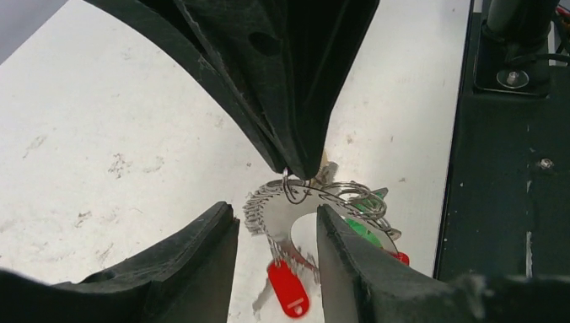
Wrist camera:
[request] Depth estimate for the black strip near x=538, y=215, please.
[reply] Roughly 11.9 in.
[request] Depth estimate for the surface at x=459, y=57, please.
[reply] Roughly 16.6 in.
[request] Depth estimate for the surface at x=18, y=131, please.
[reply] Roughly 19.5 in.
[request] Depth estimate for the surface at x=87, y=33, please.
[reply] Roughly 24.1 in.
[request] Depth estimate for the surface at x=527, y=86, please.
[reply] Roughly 14.7 in.
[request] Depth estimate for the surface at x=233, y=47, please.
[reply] Roughly 3.7 in.
